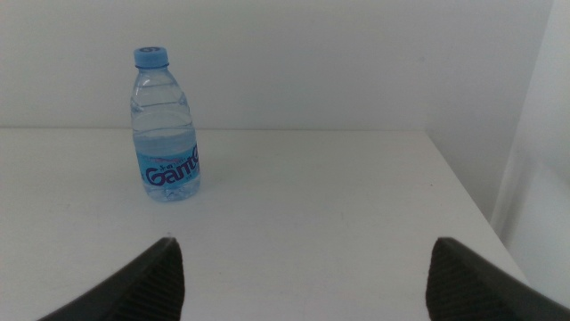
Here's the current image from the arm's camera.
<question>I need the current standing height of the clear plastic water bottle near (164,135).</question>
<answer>16.3 centimeters</answer>
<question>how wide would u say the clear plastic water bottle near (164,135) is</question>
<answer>6.2 centimeters</answer>
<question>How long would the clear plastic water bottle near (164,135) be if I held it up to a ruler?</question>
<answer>16.6 centimeters</answer>
